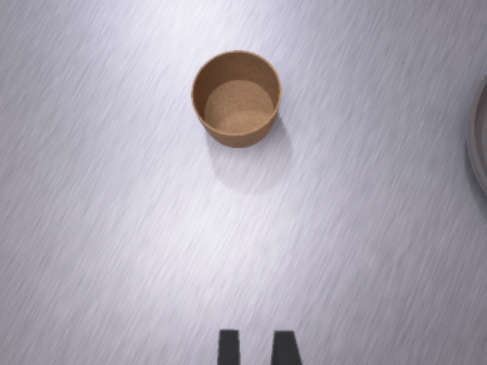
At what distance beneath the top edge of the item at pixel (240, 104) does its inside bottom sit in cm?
4.0 cm
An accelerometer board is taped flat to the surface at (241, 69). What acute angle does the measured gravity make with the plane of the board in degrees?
4°
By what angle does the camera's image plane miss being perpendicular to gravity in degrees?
10°
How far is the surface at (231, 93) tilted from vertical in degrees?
90°
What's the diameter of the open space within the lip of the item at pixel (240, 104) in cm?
5.9 cm
